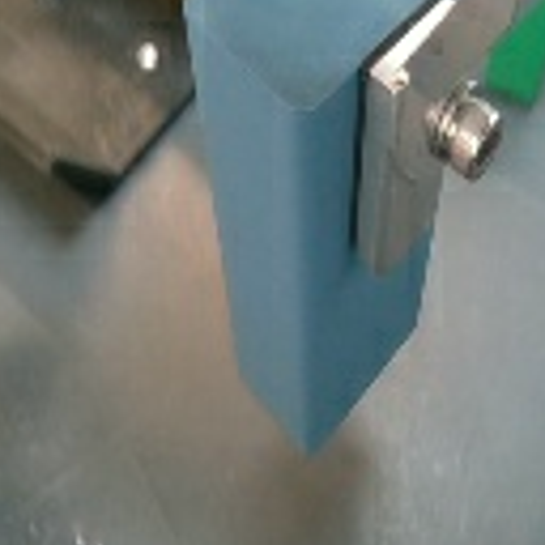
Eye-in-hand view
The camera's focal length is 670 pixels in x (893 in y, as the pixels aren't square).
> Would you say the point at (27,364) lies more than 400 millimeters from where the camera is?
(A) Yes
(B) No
B
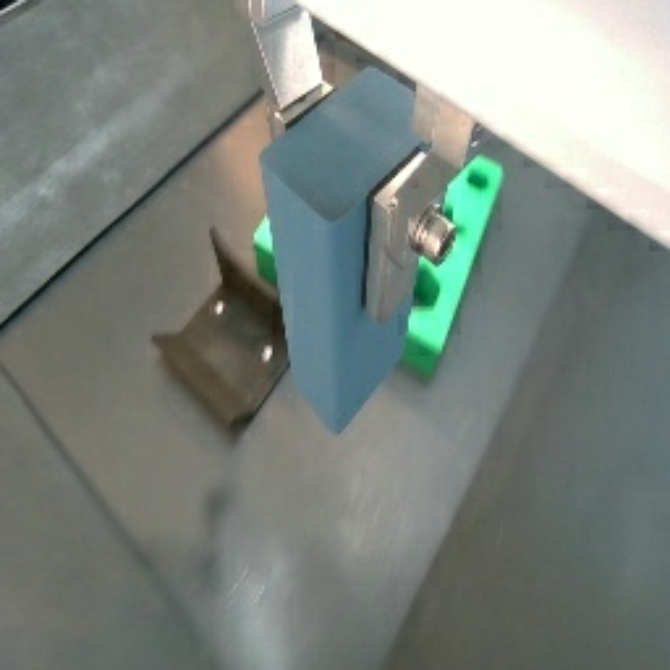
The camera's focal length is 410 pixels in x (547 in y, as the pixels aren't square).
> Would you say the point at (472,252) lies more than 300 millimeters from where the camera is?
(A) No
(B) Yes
B
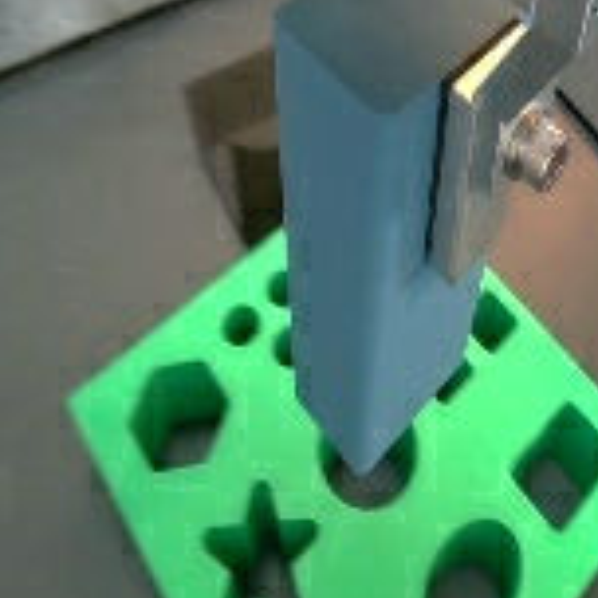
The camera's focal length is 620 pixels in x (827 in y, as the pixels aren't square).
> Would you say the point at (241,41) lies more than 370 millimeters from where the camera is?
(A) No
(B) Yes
B
